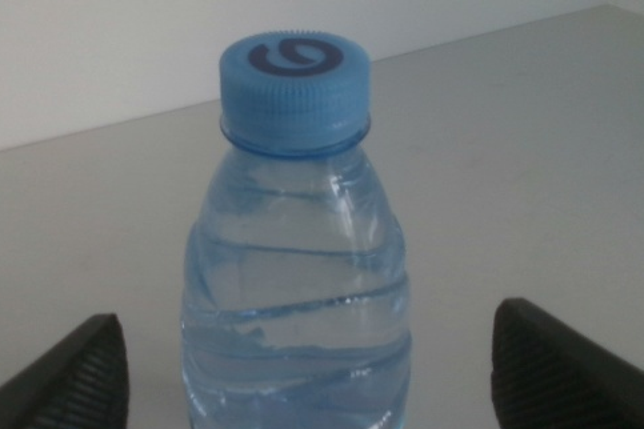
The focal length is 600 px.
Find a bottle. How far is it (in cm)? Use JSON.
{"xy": [296, 335], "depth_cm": 28.8}
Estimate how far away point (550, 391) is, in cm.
9.6
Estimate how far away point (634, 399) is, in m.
0.080
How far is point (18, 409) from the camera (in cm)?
8.2
